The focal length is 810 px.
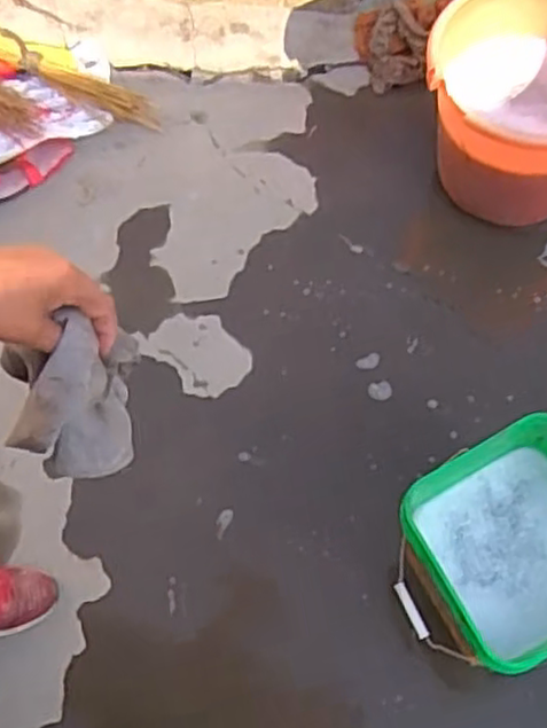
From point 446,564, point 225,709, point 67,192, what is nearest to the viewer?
point 446,564

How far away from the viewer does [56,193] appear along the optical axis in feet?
5.029

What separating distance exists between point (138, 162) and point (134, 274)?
0.237 meters

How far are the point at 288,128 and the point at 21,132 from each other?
0.489 m

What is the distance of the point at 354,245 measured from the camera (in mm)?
1426

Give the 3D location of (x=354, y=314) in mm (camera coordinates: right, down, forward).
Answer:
(139, -84, 1368)

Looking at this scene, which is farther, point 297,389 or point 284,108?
point 284,108

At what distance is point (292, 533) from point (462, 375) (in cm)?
37.8

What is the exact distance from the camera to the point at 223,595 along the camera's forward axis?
122.0 centimetres

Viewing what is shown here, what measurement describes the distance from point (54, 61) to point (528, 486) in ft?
4.018

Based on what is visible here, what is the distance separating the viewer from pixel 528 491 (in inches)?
42.11

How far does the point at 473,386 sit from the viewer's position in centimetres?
130.3

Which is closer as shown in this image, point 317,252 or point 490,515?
point 490,515

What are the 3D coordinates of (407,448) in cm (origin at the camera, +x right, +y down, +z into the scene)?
(21.4, 13.5, 127.6)

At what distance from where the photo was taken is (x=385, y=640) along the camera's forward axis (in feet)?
3.779

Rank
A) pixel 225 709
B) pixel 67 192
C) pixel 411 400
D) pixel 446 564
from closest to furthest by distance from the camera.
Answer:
pixel 446 564 → pixel 225 709 → pixel 411 400 → pixel 67 192

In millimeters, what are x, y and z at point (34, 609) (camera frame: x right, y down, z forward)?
(-350, 362, 1220)

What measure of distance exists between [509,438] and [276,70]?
915mm

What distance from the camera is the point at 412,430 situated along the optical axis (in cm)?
128.7

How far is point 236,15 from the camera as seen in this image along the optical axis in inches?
63.01

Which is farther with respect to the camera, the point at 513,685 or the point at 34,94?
the point at 34,94

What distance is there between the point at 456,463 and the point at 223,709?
493 mm

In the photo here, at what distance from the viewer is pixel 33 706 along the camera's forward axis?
117.8 centimetres
